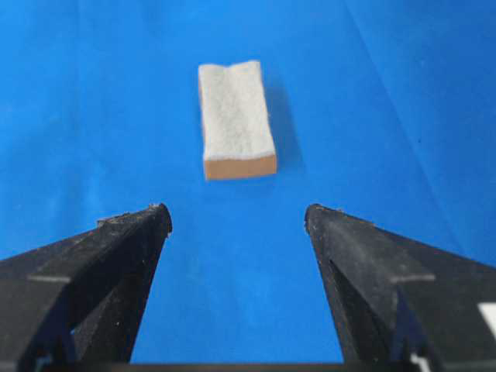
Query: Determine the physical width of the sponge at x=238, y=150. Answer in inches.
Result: 2.1 inches
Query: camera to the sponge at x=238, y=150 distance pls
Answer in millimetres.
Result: 388 millimetres
